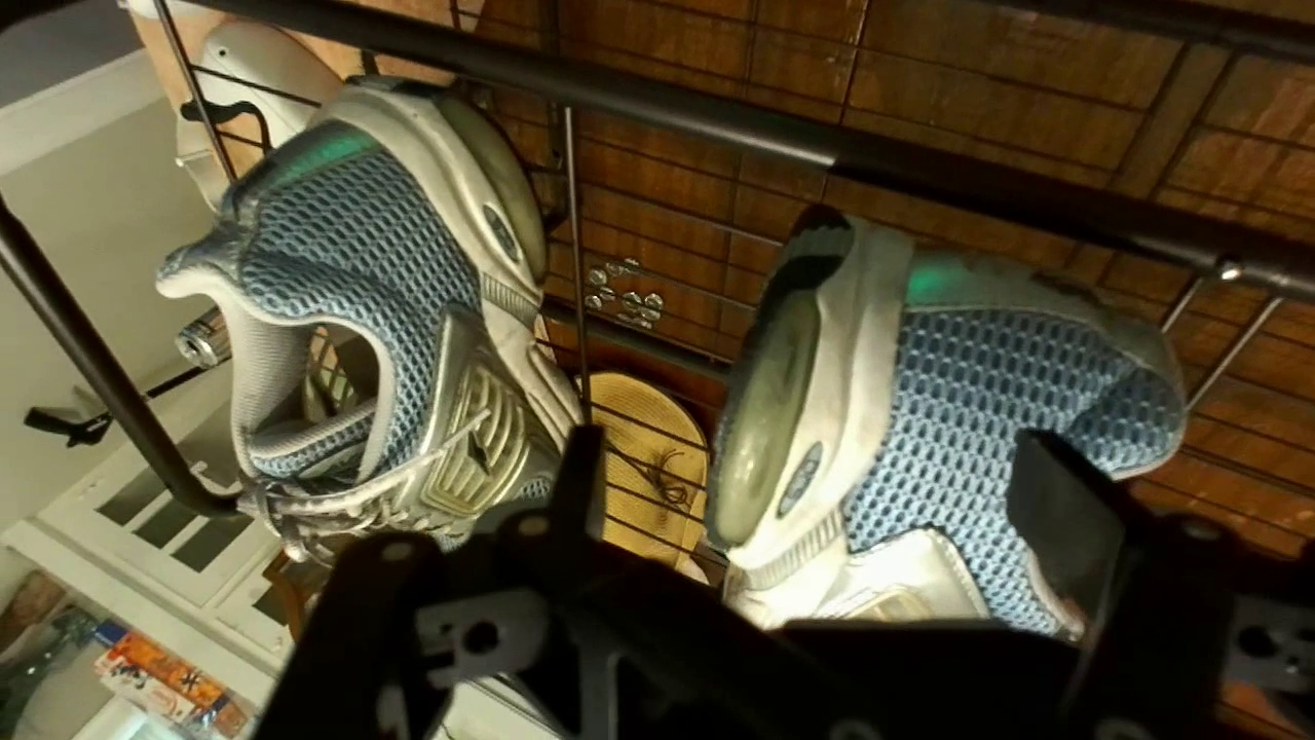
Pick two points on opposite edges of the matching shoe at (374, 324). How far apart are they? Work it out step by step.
Physical size: about 12.1 cm
Edges: (234, 379), (546, 259)
Apparent size = sqrt((546 - 234)^2 + (379 - 259)^2) = 334 px
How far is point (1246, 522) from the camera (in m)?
0.593
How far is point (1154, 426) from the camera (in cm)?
17.1
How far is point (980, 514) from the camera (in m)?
0.187
